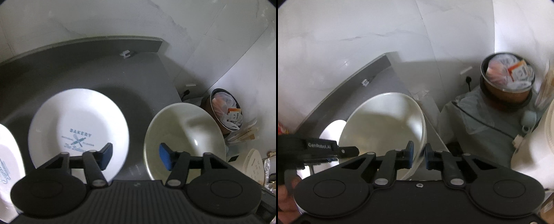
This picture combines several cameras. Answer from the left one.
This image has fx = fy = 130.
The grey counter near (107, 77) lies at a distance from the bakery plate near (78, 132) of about 5.4 inches.
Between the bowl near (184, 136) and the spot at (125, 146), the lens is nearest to the spot at (125, 146).
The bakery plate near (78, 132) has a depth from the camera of 8.1 inches.
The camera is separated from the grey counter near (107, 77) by 10.7 inches.
